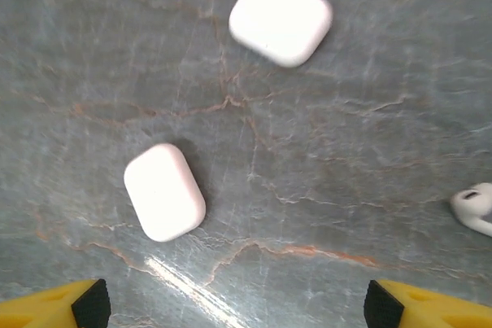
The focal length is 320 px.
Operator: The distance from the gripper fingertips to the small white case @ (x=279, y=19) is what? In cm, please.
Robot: 16.0 centimetres.
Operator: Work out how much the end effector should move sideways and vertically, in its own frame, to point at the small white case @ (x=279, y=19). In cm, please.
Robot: 2.6 centimetres to the right; 7.3 centimetres up.
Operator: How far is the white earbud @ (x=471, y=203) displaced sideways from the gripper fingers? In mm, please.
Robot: 116 millimetres to the right.
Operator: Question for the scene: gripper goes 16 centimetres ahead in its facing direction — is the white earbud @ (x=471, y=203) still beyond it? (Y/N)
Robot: N.
